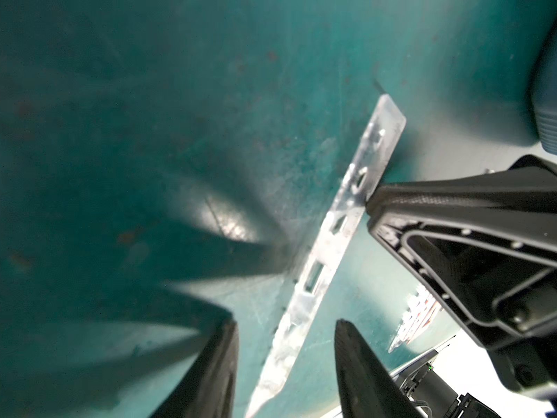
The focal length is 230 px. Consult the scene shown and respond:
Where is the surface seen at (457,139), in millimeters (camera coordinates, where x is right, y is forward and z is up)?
(114, 143, 41)

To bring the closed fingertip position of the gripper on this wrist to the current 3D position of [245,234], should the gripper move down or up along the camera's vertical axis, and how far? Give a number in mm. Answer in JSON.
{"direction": "up", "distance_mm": 40}

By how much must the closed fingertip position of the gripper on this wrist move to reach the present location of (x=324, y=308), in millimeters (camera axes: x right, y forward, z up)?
(23, 40, -5)

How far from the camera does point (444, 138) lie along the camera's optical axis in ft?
0.432

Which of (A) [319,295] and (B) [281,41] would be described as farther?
(A) [319,295]

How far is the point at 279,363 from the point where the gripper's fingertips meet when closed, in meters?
0.049

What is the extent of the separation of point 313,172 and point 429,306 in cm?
30.3

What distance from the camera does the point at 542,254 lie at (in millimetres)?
81

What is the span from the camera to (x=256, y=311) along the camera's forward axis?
0.102 m

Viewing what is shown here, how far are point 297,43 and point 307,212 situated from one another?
53 millimetres

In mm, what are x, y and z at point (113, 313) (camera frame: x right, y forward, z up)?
(-45, 67, -27)

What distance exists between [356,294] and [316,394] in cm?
9.7

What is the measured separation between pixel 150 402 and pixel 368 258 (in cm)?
12.0

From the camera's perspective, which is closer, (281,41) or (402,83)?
(281,41)

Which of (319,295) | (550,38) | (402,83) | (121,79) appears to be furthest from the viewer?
(550,38)

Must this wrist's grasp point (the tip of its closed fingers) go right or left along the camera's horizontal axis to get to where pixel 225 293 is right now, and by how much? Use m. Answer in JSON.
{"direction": "left", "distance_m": 0.023}

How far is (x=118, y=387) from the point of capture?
7.9 centimetres

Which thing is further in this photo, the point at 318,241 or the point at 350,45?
the point at 318,241

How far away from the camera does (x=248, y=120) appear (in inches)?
2.54

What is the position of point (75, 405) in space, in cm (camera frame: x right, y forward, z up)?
(-6.0, 7.3, -5.5)

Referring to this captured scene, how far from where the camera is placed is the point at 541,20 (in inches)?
5.47

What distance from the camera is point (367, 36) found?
0.241 ft

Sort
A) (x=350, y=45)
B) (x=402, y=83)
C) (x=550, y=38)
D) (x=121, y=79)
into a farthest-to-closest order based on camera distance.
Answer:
(x=550, y=38)
(x=402, y=83)
(x=350, y=45)
(x=121, y=79)

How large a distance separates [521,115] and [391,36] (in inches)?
8.28

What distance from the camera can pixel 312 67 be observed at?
0.068 meters

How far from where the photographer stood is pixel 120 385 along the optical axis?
80mm

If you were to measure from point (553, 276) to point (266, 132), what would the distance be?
0.120 metres
